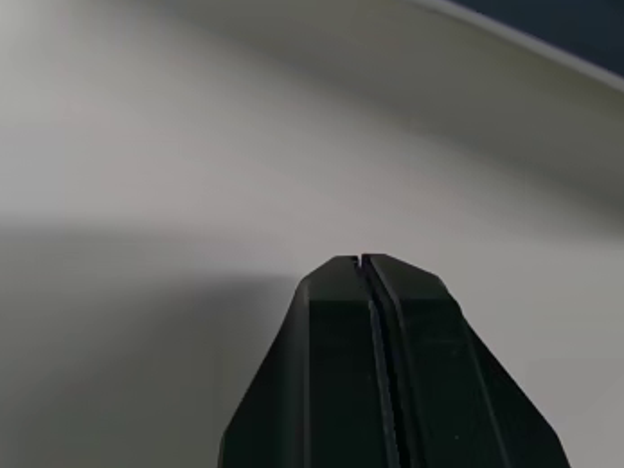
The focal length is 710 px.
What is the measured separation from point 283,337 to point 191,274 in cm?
4.7

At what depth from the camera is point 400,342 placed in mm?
70

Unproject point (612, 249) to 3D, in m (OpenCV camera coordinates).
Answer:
(0.055, 0.003, 0.131)

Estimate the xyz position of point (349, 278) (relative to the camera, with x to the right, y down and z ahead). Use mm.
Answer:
(4, 5, 83)

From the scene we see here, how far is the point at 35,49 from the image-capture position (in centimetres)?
14.5

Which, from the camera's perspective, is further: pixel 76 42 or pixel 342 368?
pixel 76 42

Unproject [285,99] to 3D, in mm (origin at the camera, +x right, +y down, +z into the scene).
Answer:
(-5, -27, 142)

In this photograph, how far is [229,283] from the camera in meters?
0.120

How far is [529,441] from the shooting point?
6.4 centimetres

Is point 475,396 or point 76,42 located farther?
point 76,42

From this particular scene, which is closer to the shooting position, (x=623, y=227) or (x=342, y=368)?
(x=342, y=368)

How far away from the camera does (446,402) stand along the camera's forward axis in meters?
0.064

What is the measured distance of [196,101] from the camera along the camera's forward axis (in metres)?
0.141

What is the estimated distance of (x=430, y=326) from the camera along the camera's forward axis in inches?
2.83

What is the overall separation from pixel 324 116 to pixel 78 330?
62 millimetres

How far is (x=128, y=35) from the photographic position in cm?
14.9

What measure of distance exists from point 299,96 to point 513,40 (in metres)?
0.046

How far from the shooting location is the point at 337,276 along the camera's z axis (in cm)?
8.4

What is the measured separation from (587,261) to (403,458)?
0.267ft
